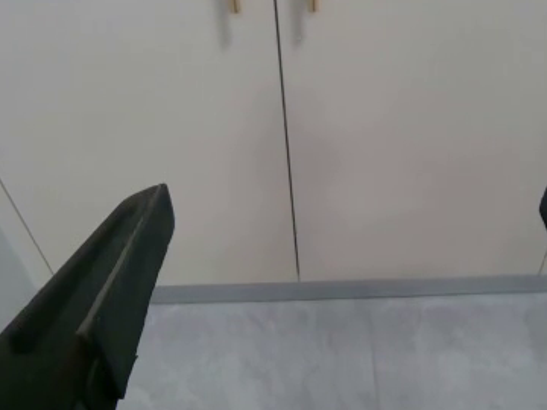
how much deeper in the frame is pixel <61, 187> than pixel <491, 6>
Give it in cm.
Approx. 19.1 centimeters
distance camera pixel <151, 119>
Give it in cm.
Approx. 65.4 centimeters
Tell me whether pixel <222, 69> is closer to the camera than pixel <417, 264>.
Yes
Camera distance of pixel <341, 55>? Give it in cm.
Approx. 58.8 centimeters
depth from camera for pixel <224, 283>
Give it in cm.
Approx. 86.2 centimeters
